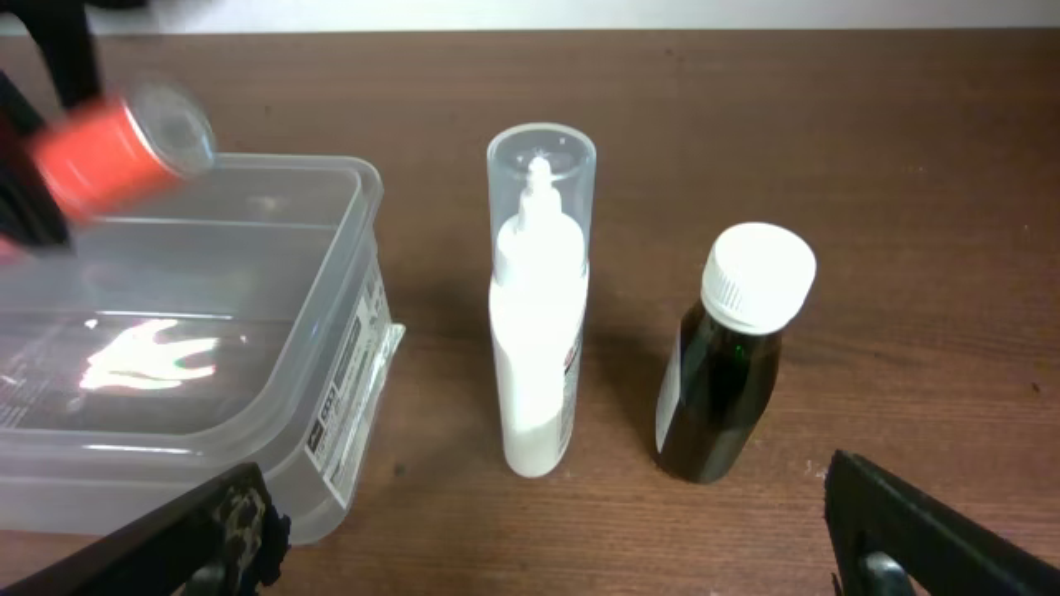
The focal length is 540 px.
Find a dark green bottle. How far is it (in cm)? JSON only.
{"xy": [759, 270], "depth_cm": 15.5}
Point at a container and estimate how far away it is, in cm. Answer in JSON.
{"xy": [201, 336], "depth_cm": 28.6}
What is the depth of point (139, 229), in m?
0.278
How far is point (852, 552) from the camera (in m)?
0.079
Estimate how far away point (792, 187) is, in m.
0.366
